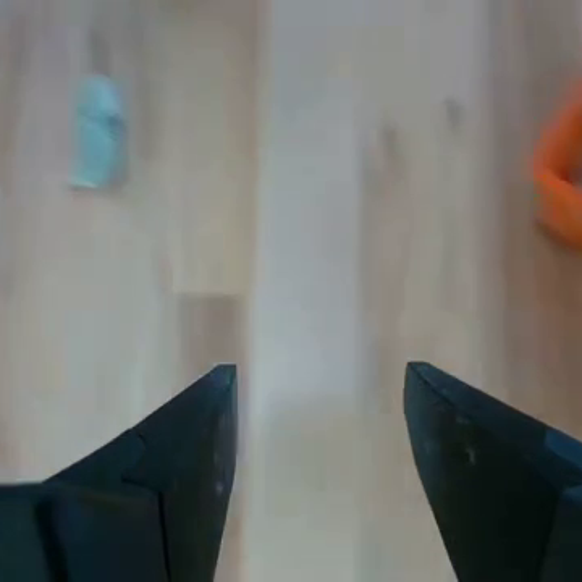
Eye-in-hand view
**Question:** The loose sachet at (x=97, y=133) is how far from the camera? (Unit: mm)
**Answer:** Somewhere near 231 millimeters.

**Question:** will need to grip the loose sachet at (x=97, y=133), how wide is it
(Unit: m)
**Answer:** It's about 0.021 meters across.

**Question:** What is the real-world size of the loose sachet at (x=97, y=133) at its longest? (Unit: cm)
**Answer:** 5.3 centimeters, roughly.

